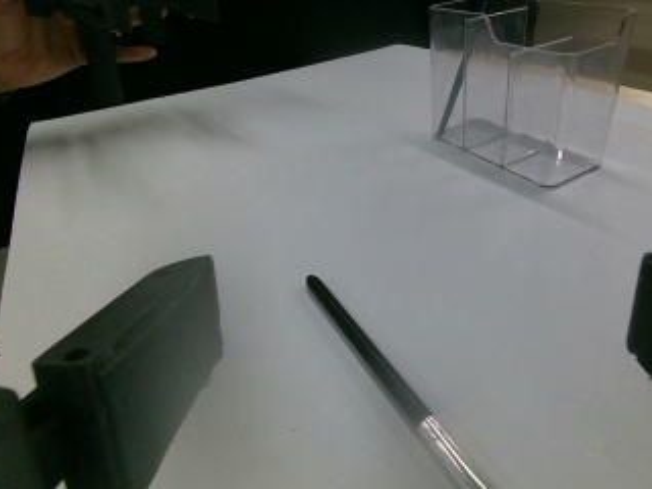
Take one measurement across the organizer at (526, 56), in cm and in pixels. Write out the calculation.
Actual span ~ 13.1 cm
Opposite edges: (432, 93), (616, 93)
Span in pixels = 616 - 432 = 184 px
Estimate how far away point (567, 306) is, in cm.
20.4
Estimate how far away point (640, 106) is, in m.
0.392
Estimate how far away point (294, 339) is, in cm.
20.3
